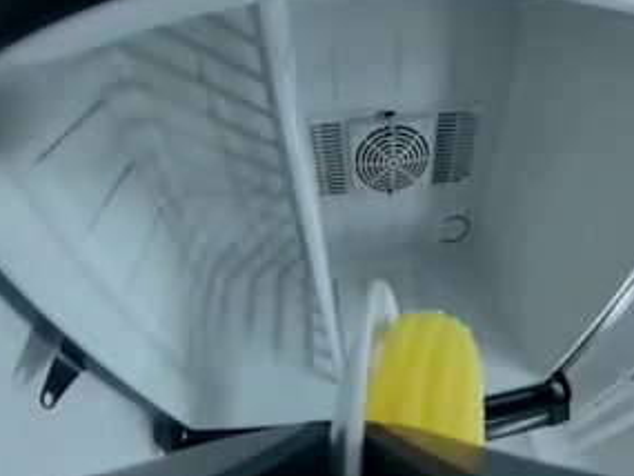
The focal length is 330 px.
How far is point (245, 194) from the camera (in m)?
0.365
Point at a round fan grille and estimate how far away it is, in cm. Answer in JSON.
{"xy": [390, 159], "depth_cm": 34.3}
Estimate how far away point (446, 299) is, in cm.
42.5
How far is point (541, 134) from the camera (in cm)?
28.3
